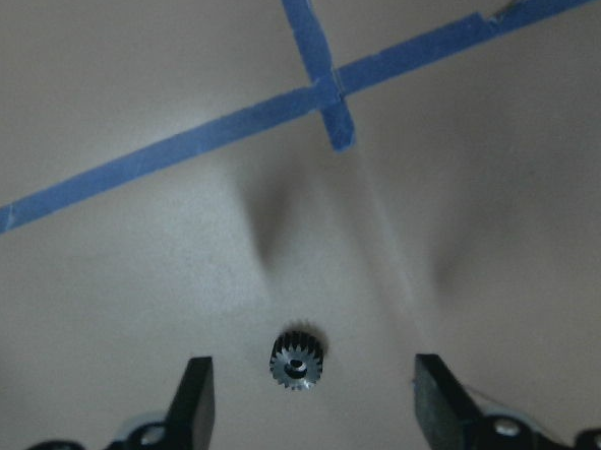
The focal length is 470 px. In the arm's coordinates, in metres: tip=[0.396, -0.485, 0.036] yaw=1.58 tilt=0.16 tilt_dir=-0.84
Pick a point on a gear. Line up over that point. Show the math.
Gear: at (297, 355)
Going straight down, the gripper lands at: (317, 327)
Offset right in the picture ≈ -0.007 m
Offset up in the picture ≈ -0.008 m
Picture right, in the arm's axes = (cos(yaw), sin(yaw)) = (cos(1.58), sin(1.58)) = (-0.009, 1.000)
Picture up, in the arm's axes = (-sin(yaw), cos(yaw)) = (-1.000, -0.009)
Move = offset right × picture right + offset up × picture up = -0.007 × (-0.009, 1.000) + (-0.008) × (-1.000, -0.009) = (0.008, -0.007) m
Target = tip + move = (0.396, -0.485) + (0.008, -0.007) = (0.404, -0.492) m
Length of the move = √(0.008² + (-0.007)²) = 0.011 m
Already lined up (within 0.02 m)? 0.011 < 0.02, so yes
